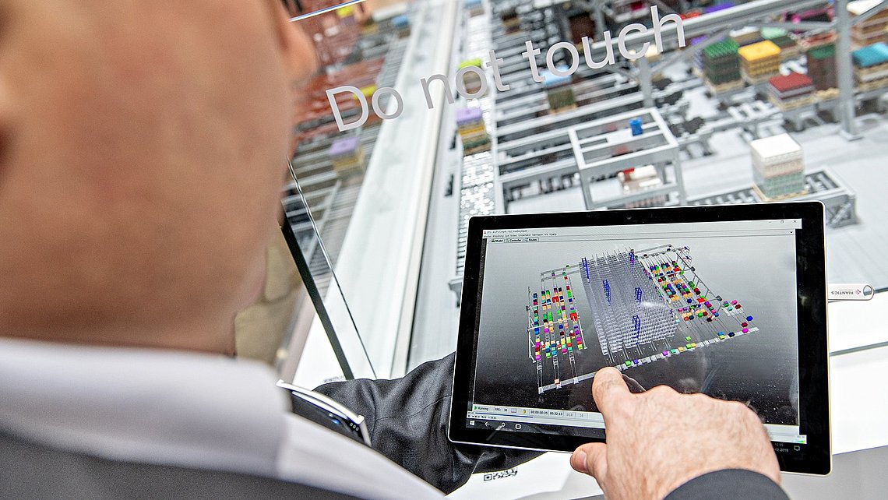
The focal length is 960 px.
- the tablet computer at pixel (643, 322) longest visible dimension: 28.8 cm
